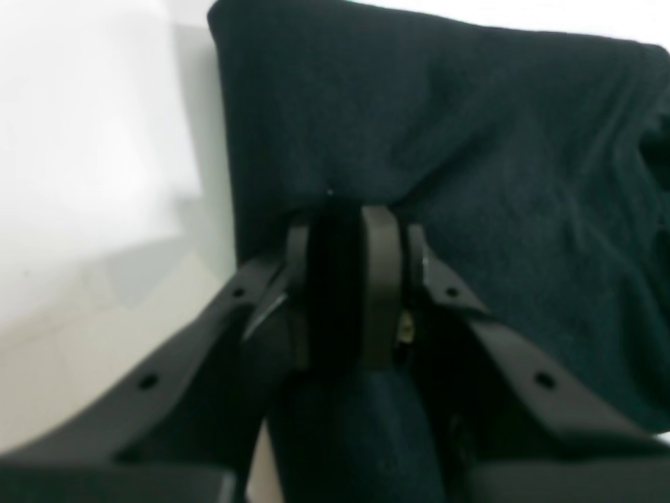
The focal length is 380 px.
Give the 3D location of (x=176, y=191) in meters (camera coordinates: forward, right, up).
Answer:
(0.115, -0.047, 0.018)

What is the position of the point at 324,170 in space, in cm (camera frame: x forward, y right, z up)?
(11.3, -0.3, 2.4)

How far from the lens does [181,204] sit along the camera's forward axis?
116 millimetres

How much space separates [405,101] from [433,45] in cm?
2.4

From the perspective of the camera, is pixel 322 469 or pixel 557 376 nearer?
pixel 557 376

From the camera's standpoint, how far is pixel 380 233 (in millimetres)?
91

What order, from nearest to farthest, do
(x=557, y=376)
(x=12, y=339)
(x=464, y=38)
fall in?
1. (x=557, y=376)
2. (x=12, y=339)
3. (x=464, y=38)

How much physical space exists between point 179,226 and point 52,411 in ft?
0.193

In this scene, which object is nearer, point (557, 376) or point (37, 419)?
point (557, 376)

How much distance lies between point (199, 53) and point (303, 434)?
0.116 meters

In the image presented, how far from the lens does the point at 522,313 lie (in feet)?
0.476

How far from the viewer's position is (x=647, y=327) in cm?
17.3

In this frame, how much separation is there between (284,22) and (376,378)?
4.17 inches

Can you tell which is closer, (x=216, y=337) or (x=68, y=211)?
(x=216, y=337)

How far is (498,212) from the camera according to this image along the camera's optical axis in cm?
14.0

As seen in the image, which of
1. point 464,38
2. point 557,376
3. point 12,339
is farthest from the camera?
point 464,38

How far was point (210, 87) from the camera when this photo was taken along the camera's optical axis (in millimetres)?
114

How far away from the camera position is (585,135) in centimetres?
16.3

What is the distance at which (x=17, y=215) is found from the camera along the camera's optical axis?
0.331ft

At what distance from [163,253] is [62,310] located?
1.14 inches

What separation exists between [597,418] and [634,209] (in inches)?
6.70

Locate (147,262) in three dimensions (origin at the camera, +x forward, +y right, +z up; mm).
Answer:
(112, -54, -3)

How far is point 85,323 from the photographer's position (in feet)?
0.348
